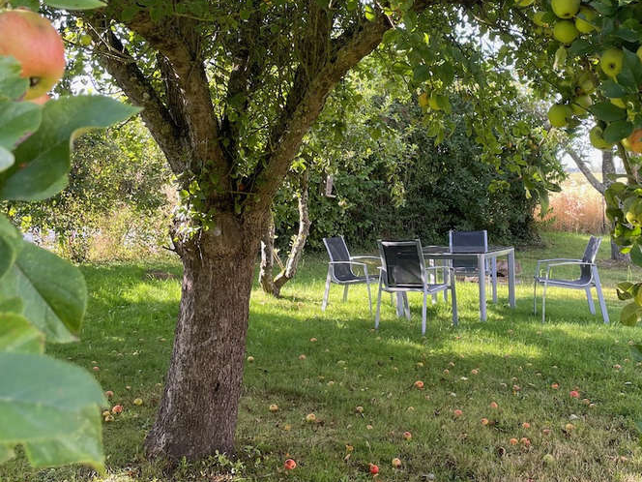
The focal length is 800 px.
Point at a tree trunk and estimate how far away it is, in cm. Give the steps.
Pixel: (209, 341)
Edge pixels: (186, 457), (231, 213)
Apparent size = √((231 − 186)² + (457 − 213)²) = 248 px
Real size ≈ 117.1 cm
Distance from the camera = focal length × real size / apparent size = 800 × 117.1 / 248 = 377.7 cm
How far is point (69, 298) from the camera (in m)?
1.386
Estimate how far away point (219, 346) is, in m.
3.782
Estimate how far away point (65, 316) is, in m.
1.383
